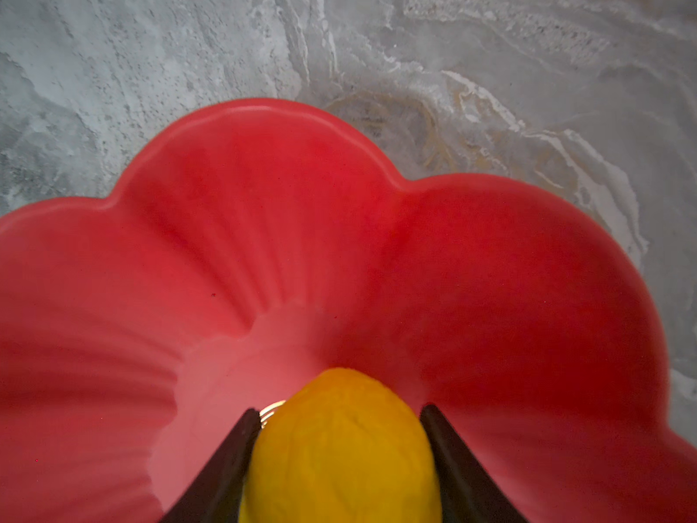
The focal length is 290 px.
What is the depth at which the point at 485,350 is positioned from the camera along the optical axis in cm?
10.2

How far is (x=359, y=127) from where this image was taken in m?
0.131

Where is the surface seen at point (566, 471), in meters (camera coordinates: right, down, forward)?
(0.067, 0.061, 0.095)

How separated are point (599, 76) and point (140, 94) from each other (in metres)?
0.207

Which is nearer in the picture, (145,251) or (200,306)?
(145,251)

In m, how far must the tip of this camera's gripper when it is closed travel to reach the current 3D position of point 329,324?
0.040

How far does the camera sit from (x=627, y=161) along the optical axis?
0.128 metres

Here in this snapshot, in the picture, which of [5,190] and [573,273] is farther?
[5,190]

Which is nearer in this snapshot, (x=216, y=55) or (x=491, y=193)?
(x=491, y=193)

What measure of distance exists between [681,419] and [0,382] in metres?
0.254

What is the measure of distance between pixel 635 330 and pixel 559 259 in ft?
0.078

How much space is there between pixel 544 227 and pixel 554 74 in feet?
0.304

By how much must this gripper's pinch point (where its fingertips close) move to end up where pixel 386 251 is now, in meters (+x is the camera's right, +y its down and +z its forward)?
(0.018, -0.052, 0.005)

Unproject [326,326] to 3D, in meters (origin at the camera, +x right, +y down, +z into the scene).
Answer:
(-0.010, 0.026, 0.127)

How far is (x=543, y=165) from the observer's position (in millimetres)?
129

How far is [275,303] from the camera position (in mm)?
127

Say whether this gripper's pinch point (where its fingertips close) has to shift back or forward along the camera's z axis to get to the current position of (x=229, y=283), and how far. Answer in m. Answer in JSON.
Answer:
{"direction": "forward", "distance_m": 0.021}

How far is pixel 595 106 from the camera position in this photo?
128mm

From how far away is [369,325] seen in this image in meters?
0.122

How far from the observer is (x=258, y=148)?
86 mm

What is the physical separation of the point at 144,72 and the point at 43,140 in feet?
0.196

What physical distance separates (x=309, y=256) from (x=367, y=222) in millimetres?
28

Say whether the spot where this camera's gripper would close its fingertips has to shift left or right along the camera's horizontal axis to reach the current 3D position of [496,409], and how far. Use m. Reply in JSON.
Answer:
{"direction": "right", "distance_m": 0.057}

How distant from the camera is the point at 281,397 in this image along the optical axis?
129 millimetres

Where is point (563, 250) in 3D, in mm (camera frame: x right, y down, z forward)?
(56, -3, 79)
